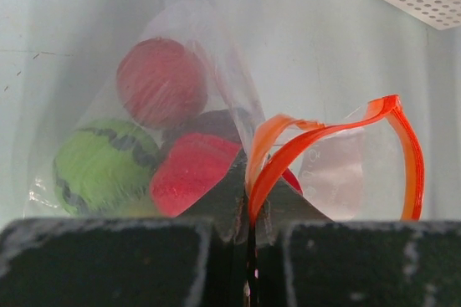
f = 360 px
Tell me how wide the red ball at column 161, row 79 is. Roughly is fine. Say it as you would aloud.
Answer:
eight centimetres
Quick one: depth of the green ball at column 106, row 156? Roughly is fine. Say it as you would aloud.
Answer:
thirty centimetres
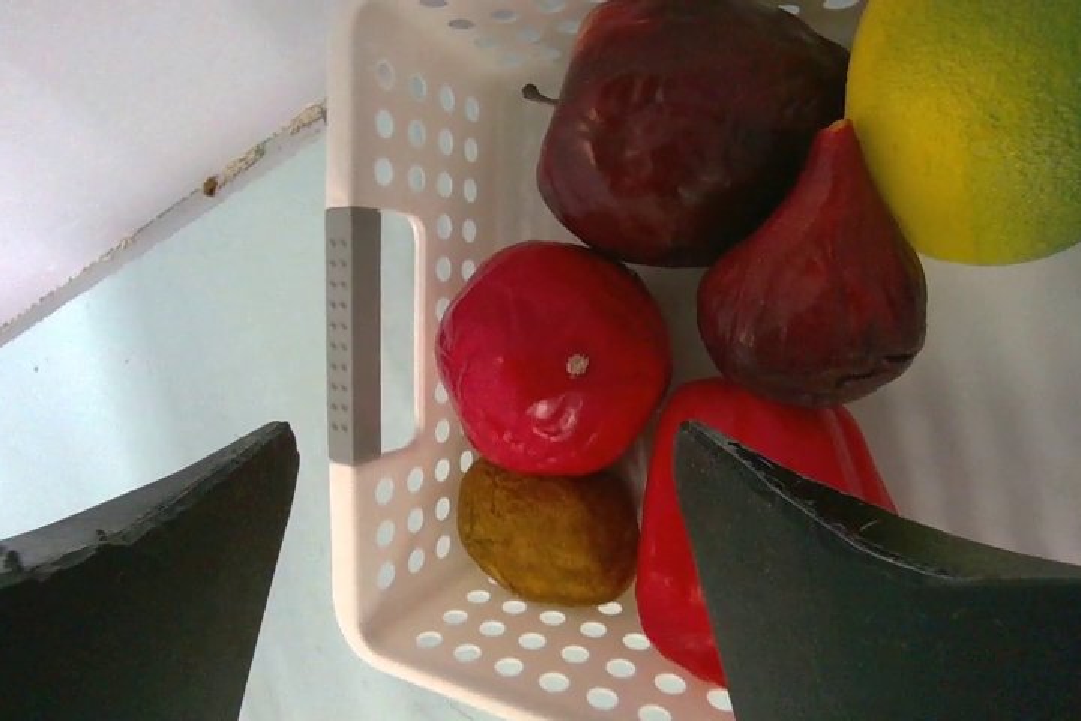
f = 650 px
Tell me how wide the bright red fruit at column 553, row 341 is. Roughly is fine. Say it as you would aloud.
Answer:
seven centimetres
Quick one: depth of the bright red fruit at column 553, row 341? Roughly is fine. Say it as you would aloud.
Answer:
eighteen centimetres
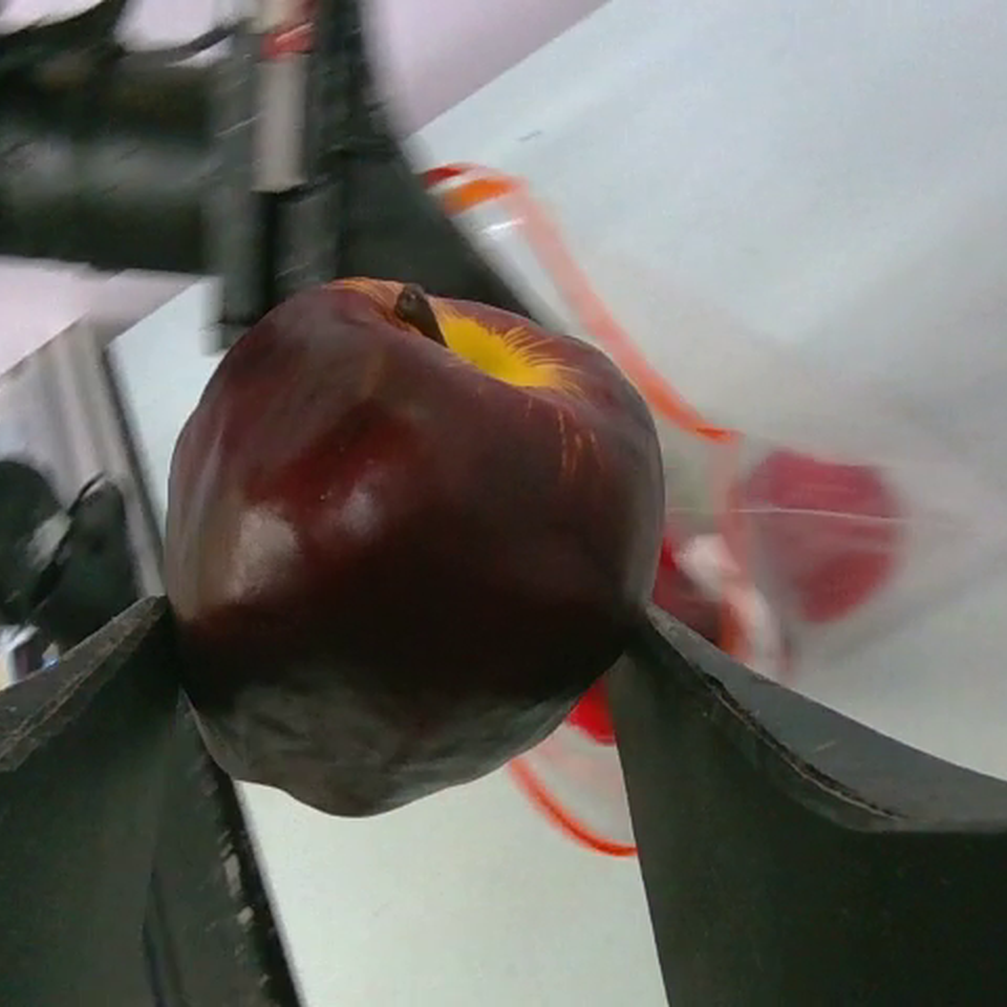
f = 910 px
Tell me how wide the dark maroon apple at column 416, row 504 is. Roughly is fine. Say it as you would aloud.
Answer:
six centimetres
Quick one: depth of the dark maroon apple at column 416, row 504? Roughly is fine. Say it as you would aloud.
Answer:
ten centimetres
